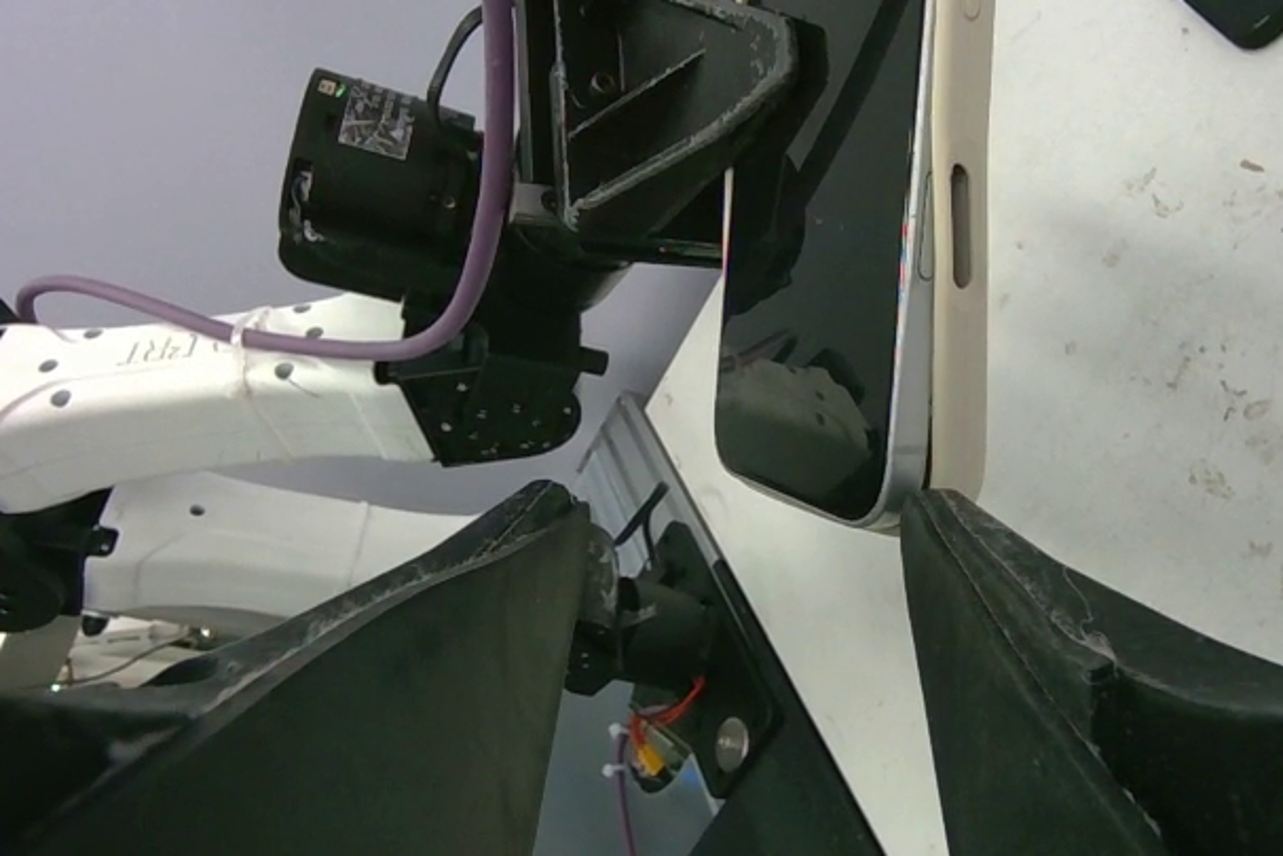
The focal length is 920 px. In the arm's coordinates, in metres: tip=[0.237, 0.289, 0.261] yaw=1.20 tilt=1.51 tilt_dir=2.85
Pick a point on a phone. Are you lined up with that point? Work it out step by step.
Phone: pixel (854, 277)
Where the gripper would land if lowered vertically: (827, 525)
Error right in the image ≈ 0.023 m
Error up in the image ≈ 0.034 m
Image right, in the arm's axes = (cos(yaw), sin(yaw)) = (cos(1.20), sin(1.20)) = (0.362, 0.932)
Image up, in the arm's axes = (-sin(yaw), cos(yaw)) = (-0.932, 0.362)
Move = error right × image right + error up × image up = 0.023 × (0.362, 0.932) + 0.034 × (-0.932, 0.362) = (-0.023, 0.034) m
Goal = tip + move = (0.237, 0.289) + (-0.023, 0.034) = (0.214, 0.323) m
Distance to move = √((-0.023)² + 0.034²) = 0.041 m
Lined up (within 0.02 m)? 0.041 ≥ 0.02, so no
